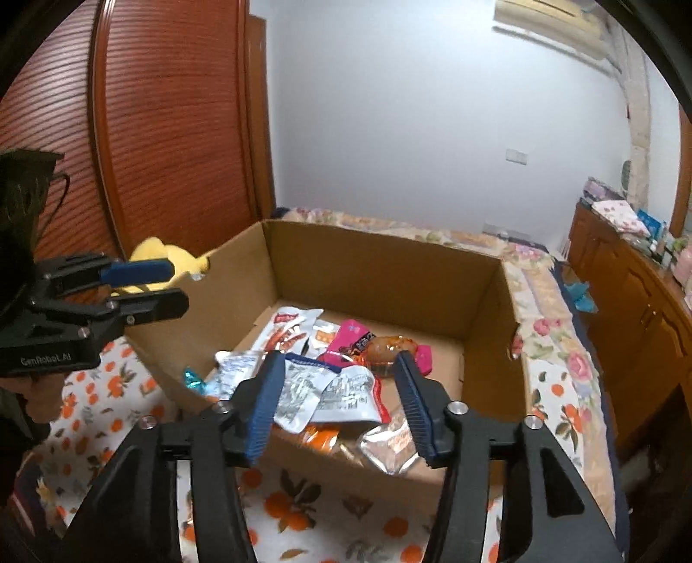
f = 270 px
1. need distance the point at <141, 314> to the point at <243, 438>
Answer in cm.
9.8cm
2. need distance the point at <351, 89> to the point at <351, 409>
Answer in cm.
206.2cm
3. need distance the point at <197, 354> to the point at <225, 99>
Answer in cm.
110.8cm
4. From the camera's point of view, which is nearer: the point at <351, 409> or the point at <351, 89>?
the point at <351, 409>
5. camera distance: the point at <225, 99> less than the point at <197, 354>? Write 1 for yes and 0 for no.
0
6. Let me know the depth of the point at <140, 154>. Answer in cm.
60.2cm
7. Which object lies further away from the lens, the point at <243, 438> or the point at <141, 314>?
the point at <141, 314>
